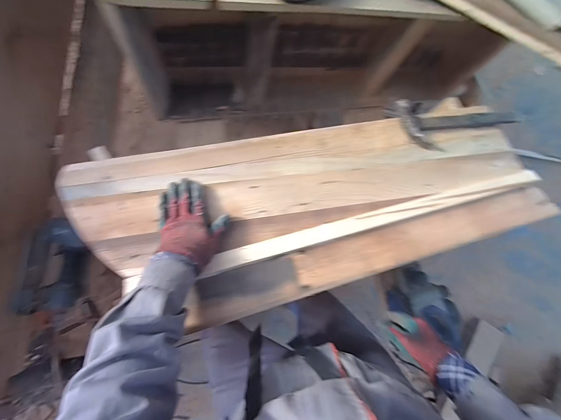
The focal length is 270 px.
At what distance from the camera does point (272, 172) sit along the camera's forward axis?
0.576 m

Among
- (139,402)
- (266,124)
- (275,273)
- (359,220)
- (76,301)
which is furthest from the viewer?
(266,124)

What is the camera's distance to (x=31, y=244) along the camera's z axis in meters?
0.743

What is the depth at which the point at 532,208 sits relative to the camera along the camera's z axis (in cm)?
63.1

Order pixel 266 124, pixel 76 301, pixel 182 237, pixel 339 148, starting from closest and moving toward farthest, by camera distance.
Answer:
1. pixel 182 237
2. pixel 339 148
3. pixel 76 301
4. pixel 266 124

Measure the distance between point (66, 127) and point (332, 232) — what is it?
0.857 meters

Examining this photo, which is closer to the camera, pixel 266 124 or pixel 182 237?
pixel 182 237

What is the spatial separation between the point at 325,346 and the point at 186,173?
431 millimetres

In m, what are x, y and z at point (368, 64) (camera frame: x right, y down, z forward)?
(0.264, -0.438, 0.814)

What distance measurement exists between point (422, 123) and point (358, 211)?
0.279m

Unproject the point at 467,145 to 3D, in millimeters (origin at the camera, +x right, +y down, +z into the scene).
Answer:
(453, -157, 664)

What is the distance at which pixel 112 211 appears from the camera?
0.505 m

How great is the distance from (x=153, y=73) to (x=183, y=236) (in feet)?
1.542

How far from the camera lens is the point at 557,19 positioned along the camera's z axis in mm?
566

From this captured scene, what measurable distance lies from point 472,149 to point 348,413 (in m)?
0.658

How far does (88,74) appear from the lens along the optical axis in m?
0.819

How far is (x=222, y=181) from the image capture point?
550 mm

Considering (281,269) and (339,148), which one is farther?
(339,148)

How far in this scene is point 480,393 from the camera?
0.419 meters

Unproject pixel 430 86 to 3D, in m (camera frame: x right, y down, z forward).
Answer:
(0.517, -0.426, 0.941)

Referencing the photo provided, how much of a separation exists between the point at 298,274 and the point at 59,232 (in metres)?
0.652

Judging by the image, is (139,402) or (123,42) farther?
(123,42)

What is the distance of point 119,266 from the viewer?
48.5cm
